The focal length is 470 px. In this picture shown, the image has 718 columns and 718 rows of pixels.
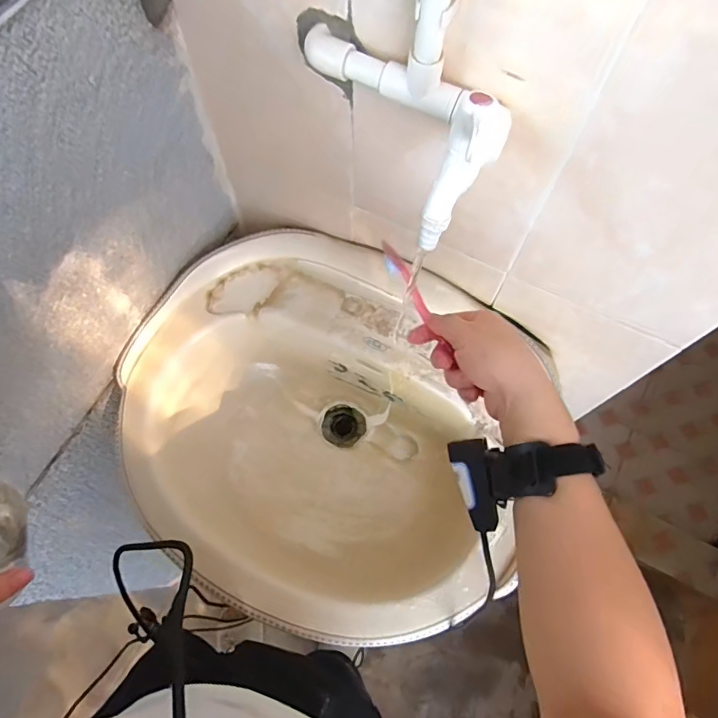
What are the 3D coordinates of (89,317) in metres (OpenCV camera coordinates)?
(-0.305, -0.045, 0.543)

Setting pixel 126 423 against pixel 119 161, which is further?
pixel 126 423

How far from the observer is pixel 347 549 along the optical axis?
60.4 centimetres

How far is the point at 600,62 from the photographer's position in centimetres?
32.3

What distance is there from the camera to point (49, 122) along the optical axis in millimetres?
411

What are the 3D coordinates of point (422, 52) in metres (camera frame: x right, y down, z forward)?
(0.045, -0.216, 0.347)

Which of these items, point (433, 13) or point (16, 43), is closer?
point (433, 13)

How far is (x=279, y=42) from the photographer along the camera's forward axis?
1.451 ft

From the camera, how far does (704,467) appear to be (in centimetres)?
132.1

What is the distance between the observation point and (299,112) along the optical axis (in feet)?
1.658

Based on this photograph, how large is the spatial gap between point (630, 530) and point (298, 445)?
1.012m

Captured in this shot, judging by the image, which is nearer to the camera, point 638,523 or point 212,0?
point 212,0

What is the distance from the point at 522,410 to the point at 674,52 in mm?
238

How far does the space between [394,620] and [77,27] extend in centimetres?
61.4

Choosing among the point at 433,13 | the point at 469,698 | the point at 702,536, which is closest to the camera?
the point at 433,13

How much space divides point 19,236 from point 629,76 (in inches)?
19.51

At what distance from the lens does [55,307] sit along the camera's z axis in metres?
0.492

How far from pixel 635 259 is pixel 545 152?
0.133 meters

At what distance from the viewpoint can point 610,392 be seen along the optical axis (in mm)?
626

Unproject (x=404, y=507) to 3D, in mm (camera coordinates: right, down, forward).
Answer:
(63, 204, 635)

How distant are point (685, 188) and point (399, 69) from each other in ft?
0.773

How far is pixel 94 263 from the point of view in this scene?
51.7cm

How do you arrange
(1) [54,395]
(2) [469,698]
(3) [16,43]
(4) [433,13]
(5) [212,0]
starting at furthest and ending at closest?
(2) [469,698]
(1) [54,395]
(5) [212,0]
(3) [16,43]
(4) [433,13]
